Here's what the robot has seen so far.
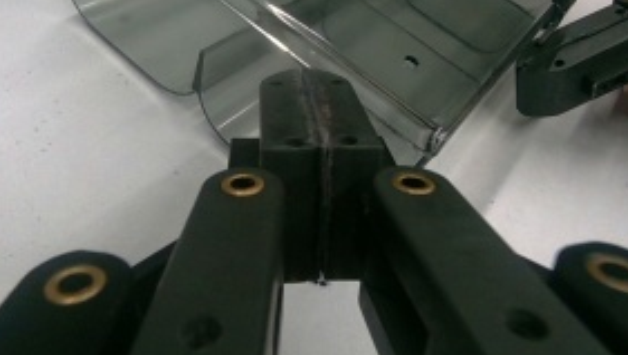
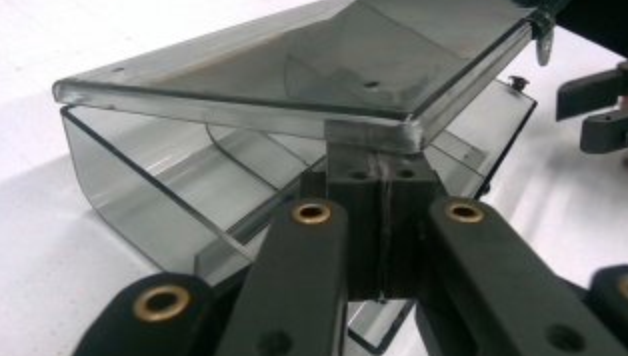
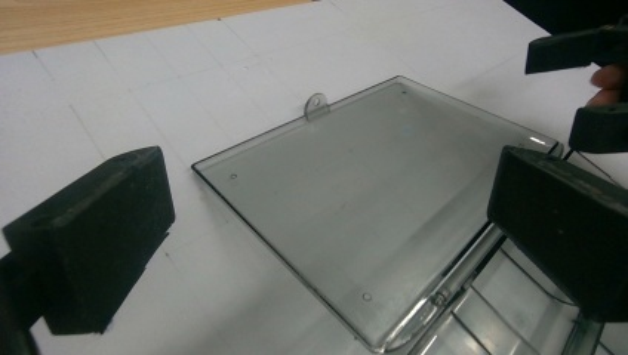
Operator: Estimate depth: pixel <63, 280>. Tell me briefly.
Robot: 0.056 meters from the camera.
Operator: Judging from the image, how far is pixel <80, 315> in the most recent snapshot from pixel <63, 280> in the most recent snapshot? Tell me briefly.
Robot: Looks like 0.008 meters.
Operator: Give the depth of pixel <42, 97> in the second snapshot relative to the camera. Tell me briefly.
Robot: Looks like 0.271 meters.
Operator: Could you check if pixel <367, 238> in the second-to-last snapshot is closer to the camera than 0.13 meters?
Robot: yes
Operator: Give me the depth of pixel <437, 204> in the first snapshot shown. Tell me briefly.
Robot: It's 0.078 meters away.
